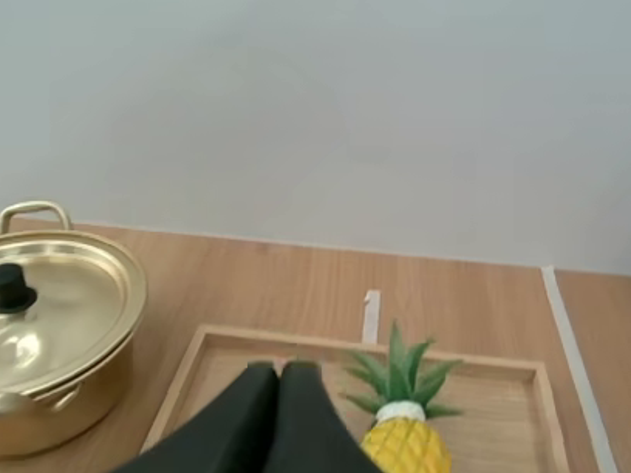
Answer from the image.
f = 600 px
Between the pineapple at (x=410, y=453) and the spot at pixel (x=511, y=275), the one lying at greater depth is the spot at pixel (x=511, y=275).
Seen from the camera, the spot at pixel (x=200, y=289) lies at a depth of 53.4 centimeters.
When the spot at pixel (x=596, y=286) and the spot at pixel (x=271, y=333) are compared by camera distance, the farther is the spot at pixel (x=596, y=286).
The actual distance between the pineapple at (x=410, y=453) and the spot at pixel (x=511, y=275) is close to 27.9 centimeters.
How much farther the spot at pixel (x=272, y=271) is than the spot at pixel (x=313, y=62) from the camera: 7.3 centimeters.
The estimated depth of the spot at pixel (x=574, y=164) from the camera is 49.8 centimeters.
